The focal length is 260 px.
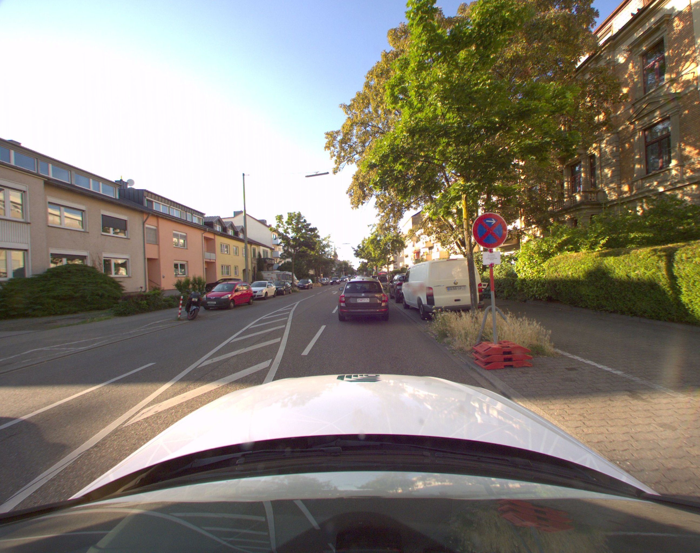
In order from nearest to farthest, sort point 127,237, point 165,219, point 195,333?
point 195,333, point 127,237, point 165,219

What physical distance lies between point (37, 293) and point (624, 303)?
2379 cm

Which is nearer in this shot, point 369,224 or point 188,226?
point 369,224

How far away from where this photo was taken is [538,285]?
9.77m

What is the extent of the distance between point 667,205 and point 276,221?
1123 inches

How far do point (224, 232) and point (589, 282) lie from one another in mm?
40699

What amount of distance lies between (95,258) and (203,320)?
14323 mm

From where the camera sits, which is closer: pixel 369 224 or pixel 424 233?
pixel 424 233

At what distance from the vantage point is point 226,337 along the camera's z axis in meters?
7.06

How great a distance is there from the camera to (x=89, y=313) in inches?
562

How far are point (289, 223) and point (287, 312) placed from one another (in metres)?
18.5

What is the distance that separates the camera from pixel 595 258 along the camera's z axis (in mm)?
7248

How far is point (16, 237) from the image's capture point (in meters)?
13.6

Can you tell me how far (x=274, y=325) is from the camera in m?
8.47

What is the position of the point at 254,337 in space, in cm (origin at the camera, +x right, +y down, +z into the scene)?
(-264, 161, 689)

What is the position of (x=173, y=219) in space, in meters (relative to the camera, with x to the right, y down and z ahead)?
(-17.90, -5.37, 25.80)

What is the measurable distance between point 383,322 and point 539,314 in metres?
4.84

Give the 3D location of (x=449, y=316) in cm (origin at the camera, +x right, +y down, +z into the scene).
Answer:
(244, 107, 675)

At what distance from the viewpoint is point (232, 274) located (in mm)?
38479

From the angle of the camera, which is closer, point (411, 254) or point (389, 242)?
point (389, 242)

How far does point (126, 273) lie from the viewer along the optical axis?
2123cm

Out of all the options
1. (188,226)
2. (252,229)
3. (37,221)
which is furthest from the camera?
(252,229)

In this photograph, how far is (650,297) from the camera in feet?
19.6
